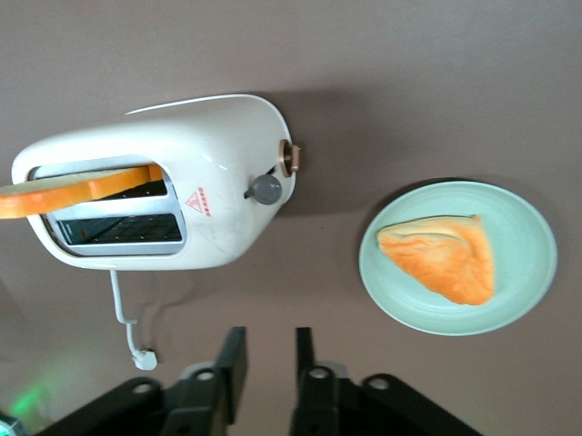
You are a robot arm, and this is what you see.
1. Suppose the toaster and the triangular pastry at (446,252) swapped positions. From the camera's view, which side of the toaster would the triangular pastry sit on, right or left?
left
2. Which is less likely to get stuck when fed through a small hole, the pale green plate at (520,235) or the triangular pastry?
the triangular pastry
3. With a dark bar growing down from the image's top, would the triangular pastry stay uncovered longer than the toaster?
yes
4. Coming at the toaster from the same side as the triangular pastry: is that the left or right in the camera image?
right
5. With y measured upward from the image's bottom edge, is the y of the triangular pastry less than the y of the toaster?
yes
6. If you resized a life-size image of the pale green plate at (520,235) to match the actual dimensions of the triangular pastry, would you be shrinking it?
yes
